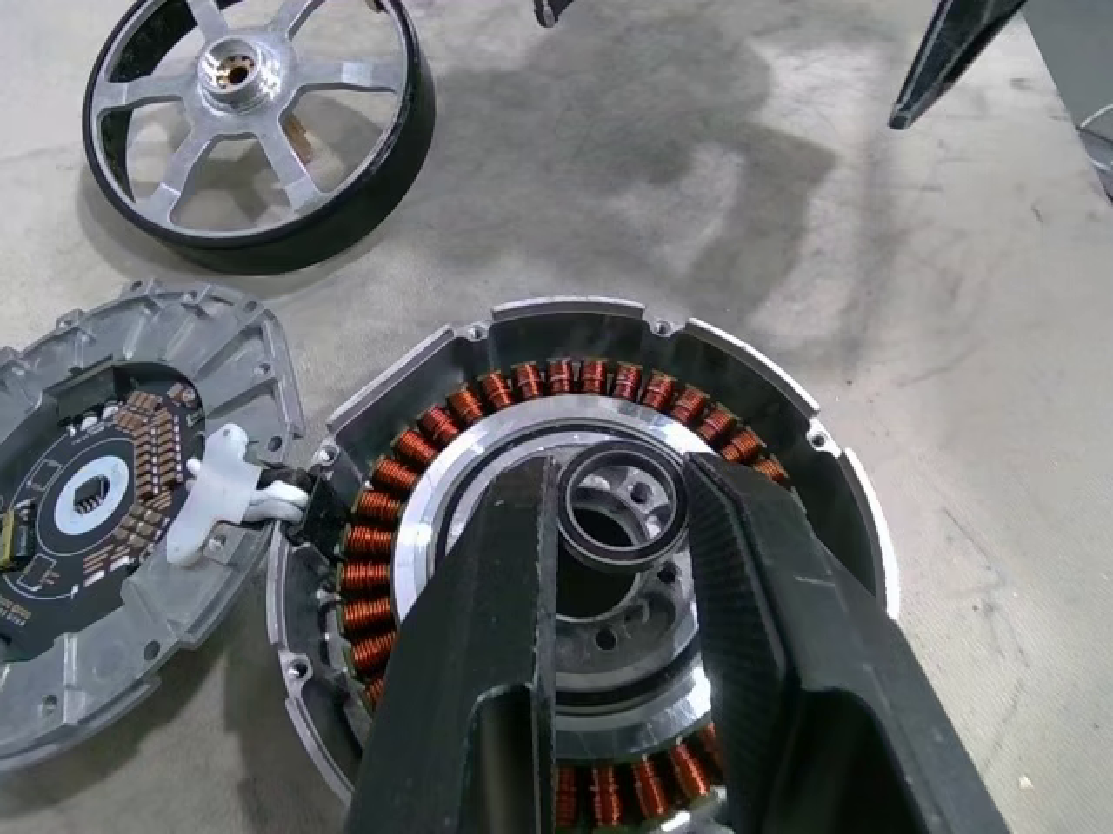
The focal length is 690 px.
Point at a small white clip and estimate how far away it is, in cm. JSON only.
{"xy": [228, 496], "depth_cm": 11.0}
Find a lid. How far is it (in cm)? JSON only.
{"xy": [103, 468], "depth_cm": 13.0}
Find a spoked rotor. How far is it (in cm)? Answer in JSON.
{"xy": [263, 132], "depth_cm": 15.7}
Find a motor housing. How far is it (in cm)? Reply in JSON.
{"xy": [764, 390], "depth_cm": 12.2}
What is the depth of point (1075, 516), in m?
0.14
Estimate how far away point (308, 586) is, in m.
0.11
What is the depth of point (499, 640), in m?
0.06
